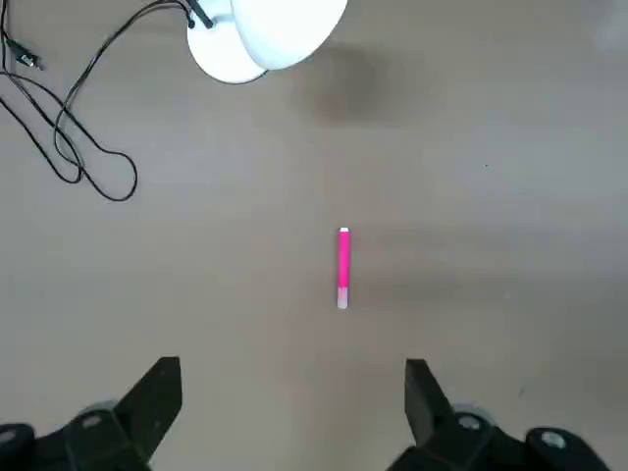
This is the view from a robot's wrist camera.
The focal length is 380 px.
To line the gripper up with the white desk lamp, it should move four centimetres to the left and twenty centimetres up.
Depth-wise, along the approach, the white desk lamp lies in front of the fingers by twenty centimetres.
